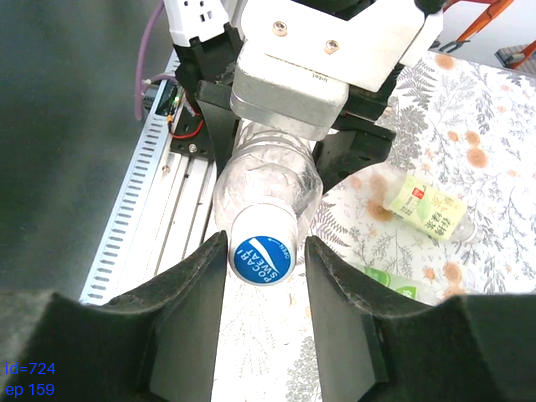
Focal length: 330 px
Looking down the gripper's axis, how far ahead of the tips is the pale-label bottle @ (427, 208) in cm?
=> 21.4 centimeters
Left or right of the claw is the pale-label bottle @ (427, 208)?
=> Right
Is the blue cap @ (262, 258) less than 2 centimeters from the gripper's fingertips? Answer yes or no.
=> Yes
